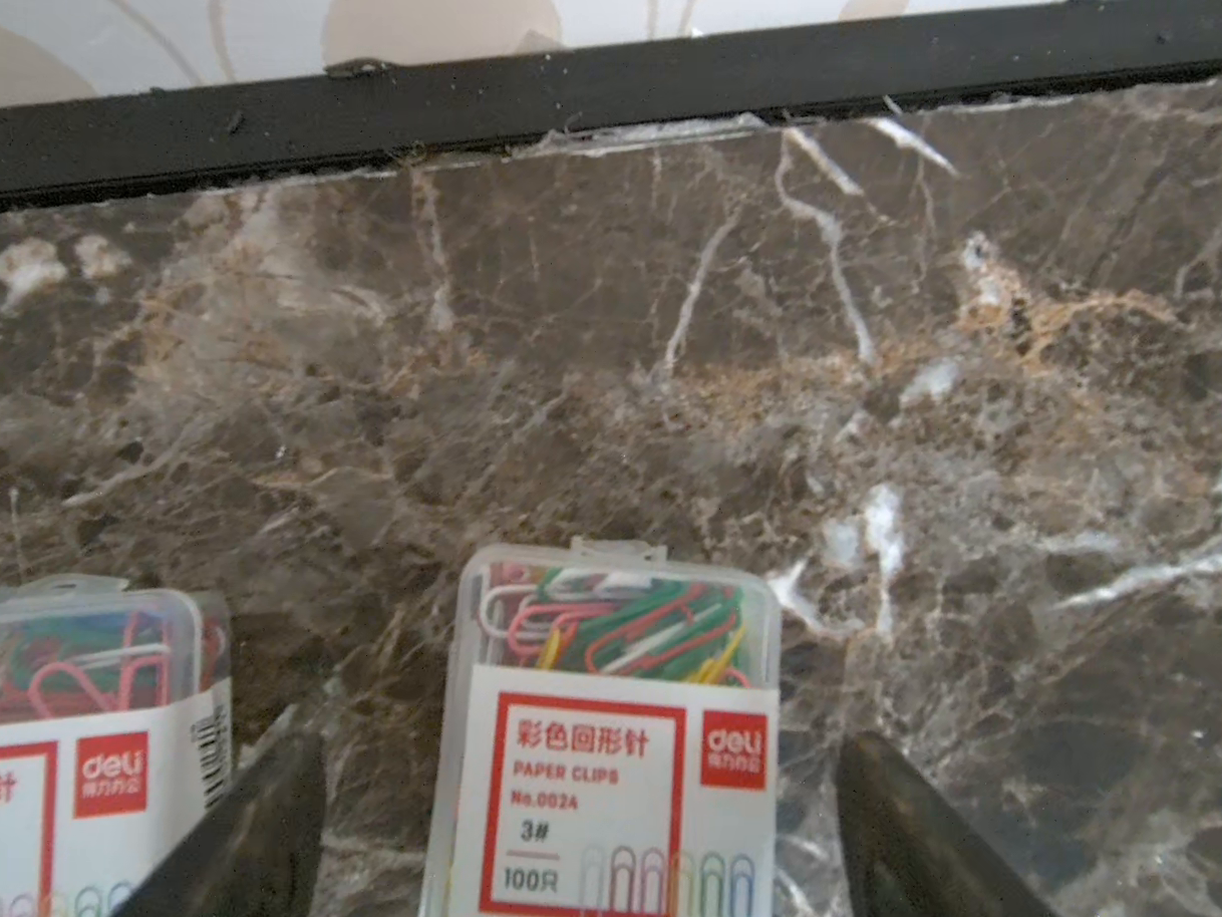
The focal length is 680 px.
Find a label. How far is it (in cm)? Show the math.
Location: (621, 778)
Edge pixels: (458, 803), (773, 831)
Size in pixels = √((773 − 458)² + (831 − 803)²) = 316 px
Actual size ≈ 4.6 cm
Distance from the camera = focal length × actual size ÷ size in pixels = 680 × 4.6 ÷ 316 = 9.9 cm
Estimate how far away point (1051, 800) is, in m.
0.127
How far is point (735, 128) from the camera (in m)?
0.148
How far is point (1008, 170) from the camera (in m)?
0.149
